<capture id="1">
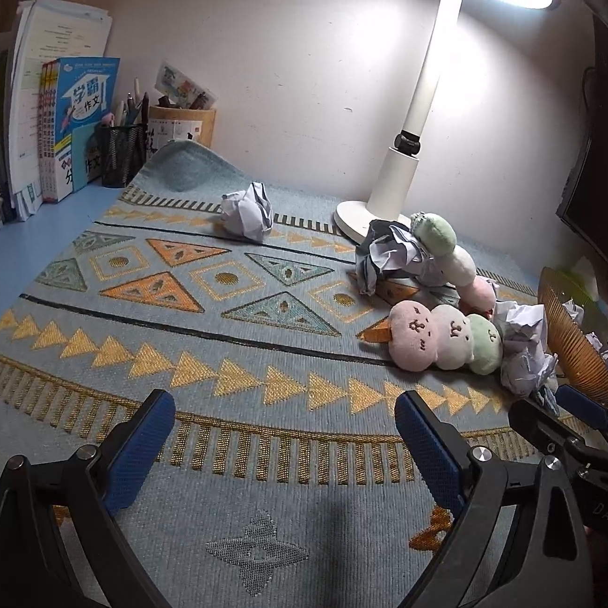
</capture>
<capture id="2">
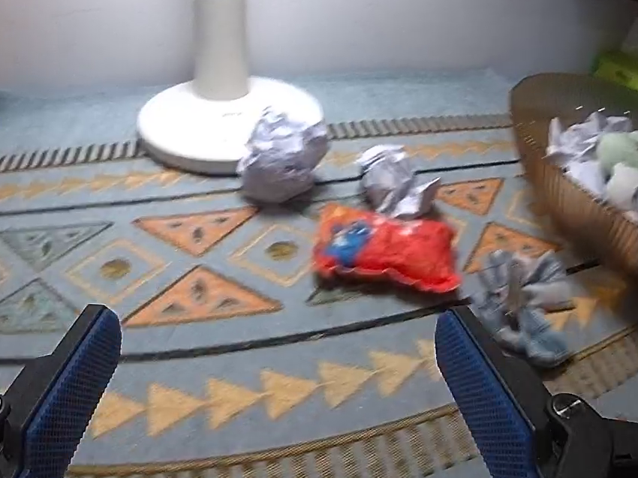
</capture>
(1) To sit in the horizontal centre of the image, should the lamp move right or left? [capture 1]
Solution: Left
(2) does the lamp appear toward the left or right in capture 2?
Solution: Left
